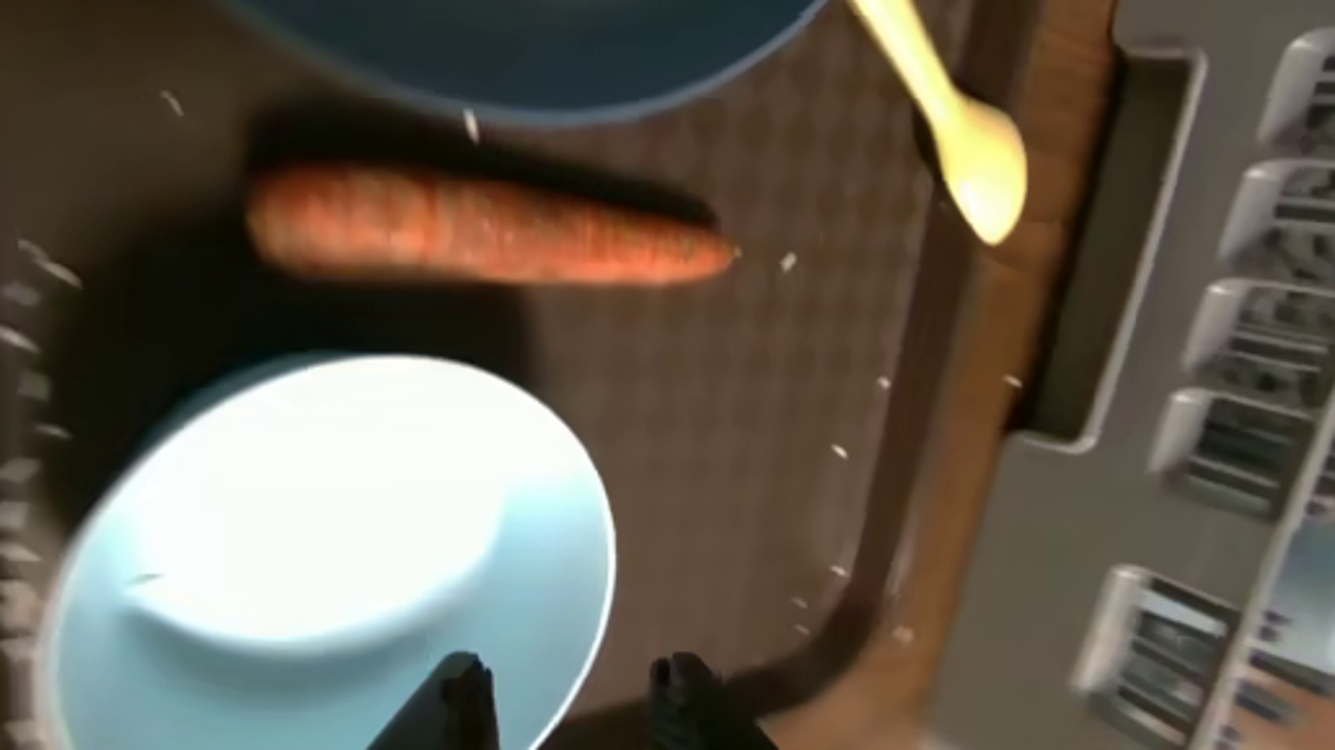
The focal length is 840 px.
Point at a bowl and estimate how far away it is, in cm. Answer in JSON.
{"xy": [353, 528], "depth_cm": 21.6}
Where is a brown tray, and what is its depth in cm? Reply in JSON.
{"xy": [99, 102], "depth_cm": 16.5}
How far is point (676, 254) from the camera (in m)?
0.218
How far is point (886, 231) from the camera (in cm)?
28.1
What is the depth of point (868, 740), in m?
0.373
